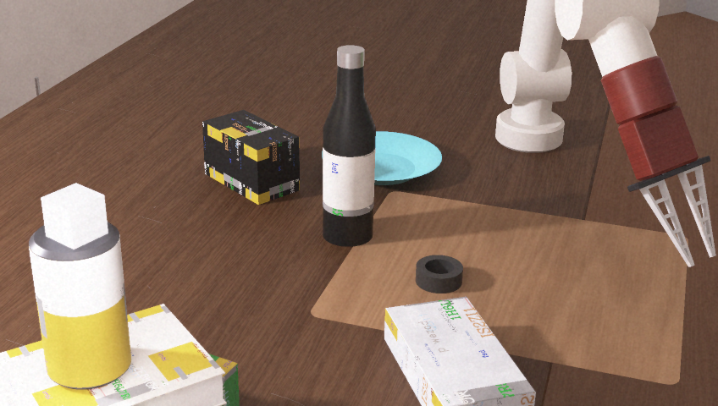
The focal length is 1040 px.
[request] Which sits in front relative to the camera, the can at (81, 309) or the box at (251, 156)? Answer in a sentence.
[reply] Pretty sure it's the can.
[request] Which sits in front relative to the camera, the surface at (246, 147) or the surface at (656, 121)? Answer in a sentence.
[reply] Pretty sure it's the surface at (656, 121).
[request] Which sits in front relative to the camera, the bottle at (349, 156) or the cube at (74, 216)? Answer in a sentence.
[reply] Pretty sure it's the cube.
